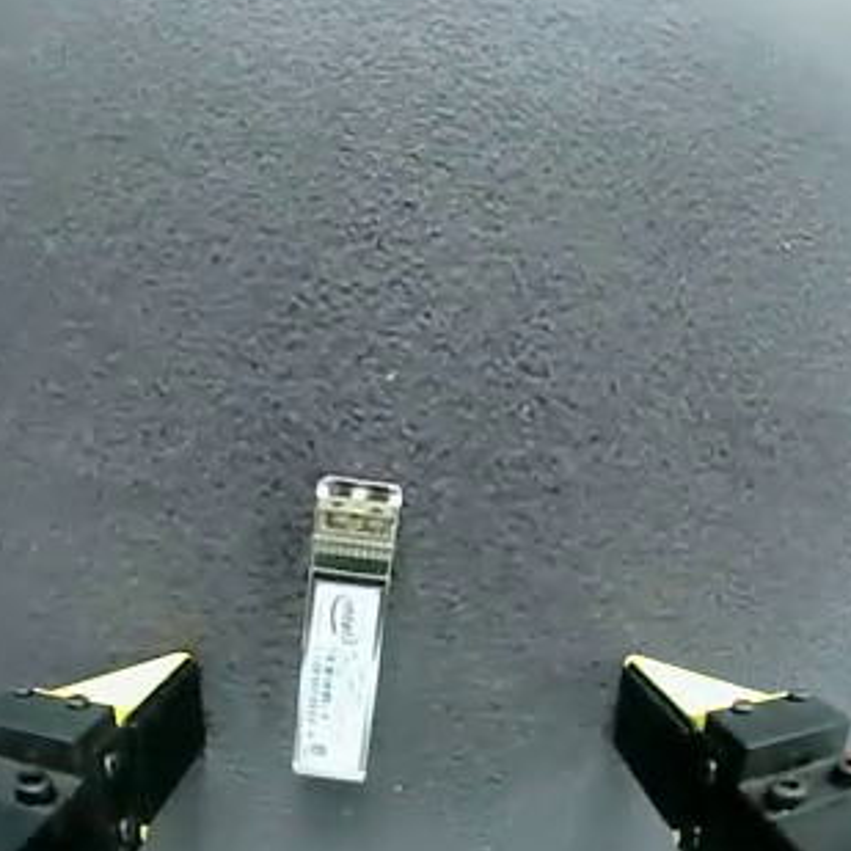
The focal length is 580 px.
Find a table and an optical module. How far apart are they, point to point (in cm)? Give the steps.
Table: pixel (329, 111), depth ≈ 10.4 cm
Optical module: pixel (348, 667), depth ≈ 9.4 cm
Gap in the image plane ≈ 10.7 cm
Depth gap = 10.4 - 9.4 = 1.0 cm
Straight-line distance = √(gap in the image plane² + depth gap²) = √(10.7² + 1.0²) = 10.7 cm
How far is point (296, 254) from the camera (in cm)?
10.3
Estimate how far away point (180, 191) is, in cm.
10.2
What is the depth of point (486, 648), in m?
0.102
